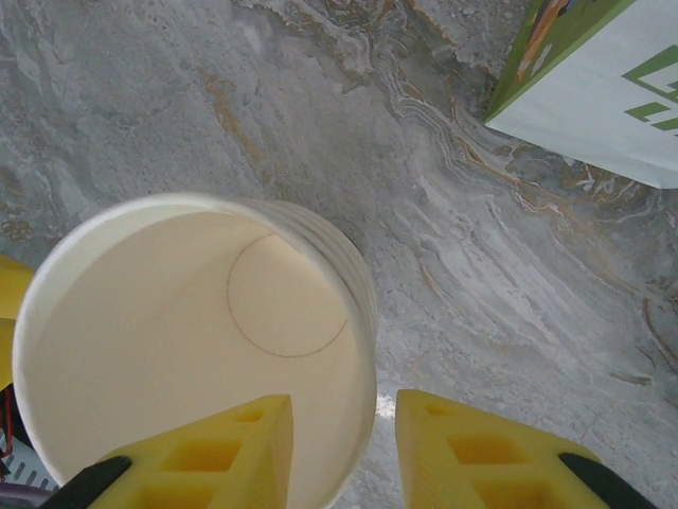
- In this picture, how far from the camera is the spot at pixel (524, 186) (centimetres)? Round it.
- Estimated at 25 centimetres.
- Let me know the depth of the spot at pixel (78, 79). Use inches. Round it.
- I'd say 11 inches.
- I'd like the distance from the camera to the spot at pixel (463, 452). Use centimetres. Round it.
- It's roughly 7 centimetres from the lens.
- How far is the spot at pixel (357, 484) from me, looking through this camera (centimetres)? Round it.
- 28 centimetres or so.
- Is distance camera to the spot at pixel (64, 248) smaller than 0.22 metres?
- Yes
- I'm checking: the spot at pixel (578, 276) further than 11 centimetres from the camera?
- Yes
